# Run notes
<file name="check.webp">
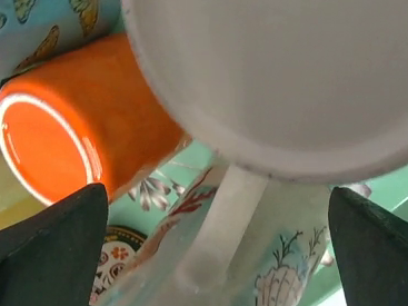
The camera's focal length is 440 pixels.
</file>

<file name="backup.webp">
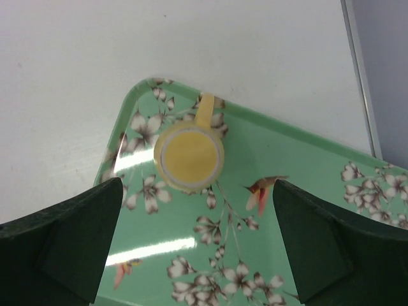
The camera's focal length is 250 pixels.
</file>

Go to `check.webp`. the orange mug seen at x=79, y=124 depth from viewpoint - 0.211 meters
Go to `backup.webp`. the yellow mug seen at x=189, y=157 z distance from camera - 0.228 meters
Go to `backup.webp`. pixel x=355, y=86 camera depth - 0.353 meters
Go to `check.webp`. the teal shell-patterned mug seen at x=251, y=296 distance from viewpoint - 0.190 meters
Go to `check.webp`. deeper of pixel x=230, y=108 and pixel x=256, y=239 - pixel x=256, y=239
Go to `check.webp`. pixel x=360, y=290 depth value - 0.113 meters
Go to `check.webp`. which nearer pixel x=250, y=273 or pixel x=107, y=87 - pixel x=250, y=273
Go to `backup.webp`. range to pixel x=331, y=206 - 0.099 meters
